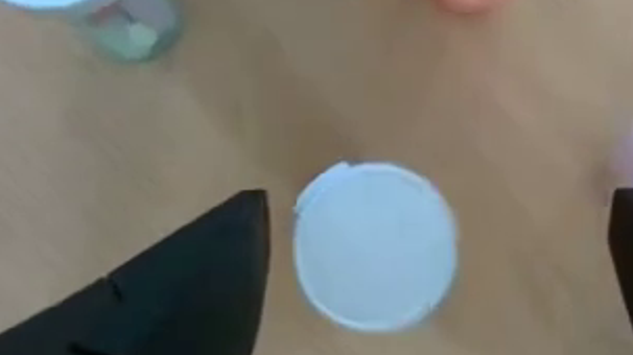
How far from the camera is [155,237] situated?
17.0 centimetres

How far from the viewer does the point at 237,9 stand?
170 millimetres

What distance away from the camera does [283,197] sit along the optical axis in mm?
170

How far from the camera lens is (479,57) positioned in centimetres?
17.2

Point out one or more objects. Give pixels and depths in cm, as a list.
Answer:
- white-capped bottle [374, 243]: 11.0 cm

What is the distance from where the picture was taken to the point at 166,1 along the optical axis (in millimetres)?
164

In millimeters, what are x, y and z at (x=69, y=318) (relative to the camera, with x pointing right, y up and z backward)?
(-23, -13, -70)

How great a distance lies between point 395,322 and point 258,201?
3.0 centimetres

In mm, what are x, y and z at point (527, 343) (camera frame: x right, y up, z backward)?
(54, -42, -172)

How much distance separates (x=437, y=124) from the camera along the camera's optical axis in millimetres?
171

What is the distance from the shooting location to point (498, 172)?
17.2 centimetres

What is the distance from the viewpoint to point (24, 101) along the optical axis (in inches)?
6.65

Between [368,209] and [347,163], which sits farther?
[347,163]

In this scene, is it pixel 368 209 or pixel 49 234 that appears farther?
pixel 49 234

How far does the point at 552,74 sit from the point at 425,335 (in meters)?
0.075

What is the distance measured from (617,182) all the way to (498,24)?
2.05 inches

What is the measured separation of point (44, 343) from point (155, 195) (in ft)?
0.347

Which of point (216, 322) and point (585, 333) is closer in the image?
point (216, 322)
